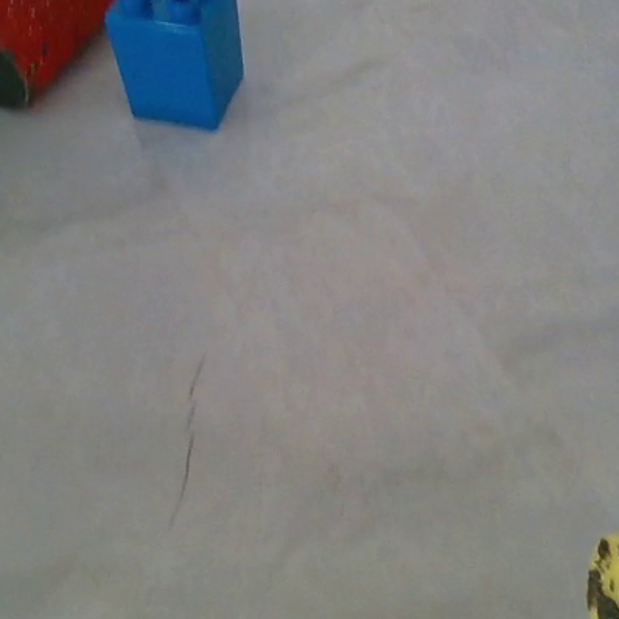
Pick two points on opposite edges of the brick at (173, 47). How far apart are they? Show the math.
Actual size ≈ 4.3 cm
Edge pixels: (112, 47), (241, 47)
Size in pixels = 241 - 112 = 129 px
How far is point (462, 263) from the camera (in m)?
0.179
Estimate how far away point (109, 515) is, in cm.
14.7
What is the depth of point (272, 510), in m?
0.146
